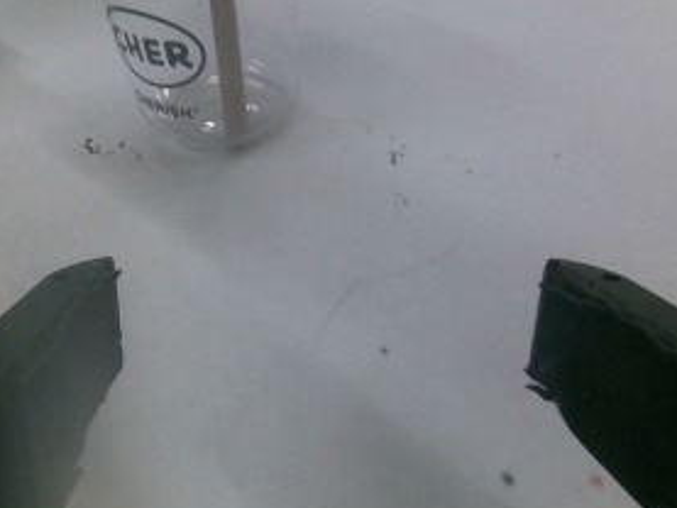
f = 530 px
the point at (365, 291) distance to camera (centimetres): 18.1
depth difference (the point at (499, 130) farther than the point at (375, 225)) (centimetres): 3.4
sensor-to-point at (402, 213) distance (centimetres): 20.3
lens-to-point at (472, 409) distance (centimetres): 15.7
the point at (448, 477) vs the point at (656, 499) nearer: point at (656, 499)
